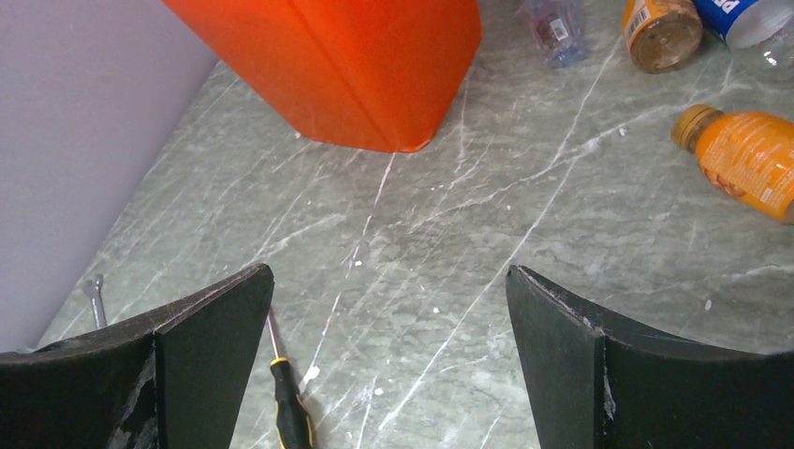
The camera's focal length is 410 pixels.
### If I poke the orange juice bottle seen at <740, 142> on its right side, will it slide toward the centre of the photo?
Yes

### With sorted(objs, key=lambda o: -o.x), would the orange juice bottle seen at <740, 142> appear after or before a detection at the image's centre column?
Before

